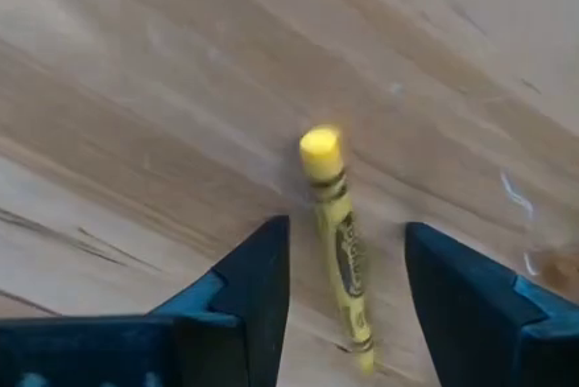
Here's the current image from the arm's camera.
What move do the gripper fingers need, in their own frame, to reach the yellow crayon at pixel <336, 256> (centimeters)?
Left by 0.6 centimeters / down by 0.5 centimeters / back by 0.1 centimeters
